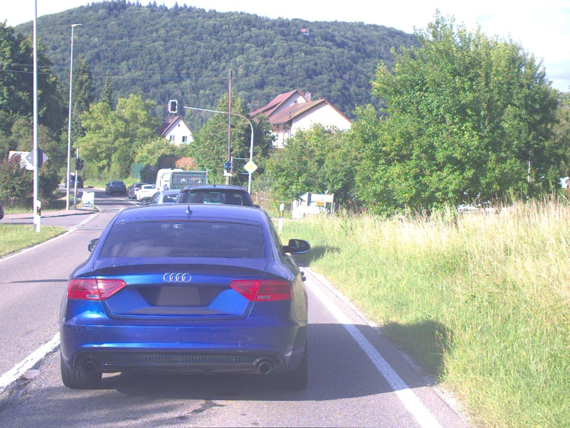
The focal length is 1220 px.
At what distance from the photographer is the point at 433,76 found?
36235 mm

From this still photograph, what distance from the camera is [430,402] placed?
8878 millimetres

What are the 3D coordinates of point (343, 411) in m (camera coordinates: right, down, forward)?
(0.40, 1.35, 8.43)

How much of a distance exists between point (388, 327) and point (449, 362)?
3.52 metres

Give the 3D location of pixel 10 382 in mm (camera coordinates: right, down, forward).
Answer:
(-2140, 1304, 9478)

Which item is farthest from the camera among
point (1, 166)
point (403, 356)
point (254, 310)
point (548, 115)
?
point (1, 166)

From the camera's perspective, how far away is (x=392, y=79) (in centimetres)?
3667

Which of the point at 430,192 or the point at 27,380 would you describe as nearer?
the point at 27,380

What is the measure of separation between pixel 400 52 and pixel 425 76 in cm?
126

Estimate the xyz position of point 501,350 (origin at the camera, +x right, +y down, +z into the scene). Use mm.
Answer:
(1789, 1121, 10127)

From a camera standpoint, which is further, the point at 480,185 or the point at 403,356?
the point at 480,185

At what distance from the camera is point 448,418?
8.27 m

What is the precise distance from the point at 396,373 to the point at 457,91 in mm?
25240

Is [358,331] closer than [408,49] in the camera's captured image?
Yes

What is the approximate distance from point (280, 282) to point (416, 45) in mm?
30100

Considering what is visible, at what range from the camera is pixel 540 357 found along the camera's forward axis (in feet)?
30.8

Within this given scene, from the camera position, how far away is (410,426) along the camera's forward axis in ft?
26.3

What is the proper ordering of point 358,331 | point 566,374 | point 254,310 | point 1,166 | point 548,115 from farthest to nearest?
point 1,166 → point 548,115 → point 358,331 → point 566,374 → point 254,310

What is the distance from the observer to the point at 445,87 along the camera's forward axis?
35.5 meters

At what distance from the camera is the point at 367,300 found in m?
16.4

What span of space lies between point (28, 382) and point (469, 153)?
26.2m

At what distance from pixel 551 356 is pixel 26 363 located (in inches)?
175

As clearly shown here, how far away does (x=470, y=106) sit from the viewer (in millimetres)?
35003
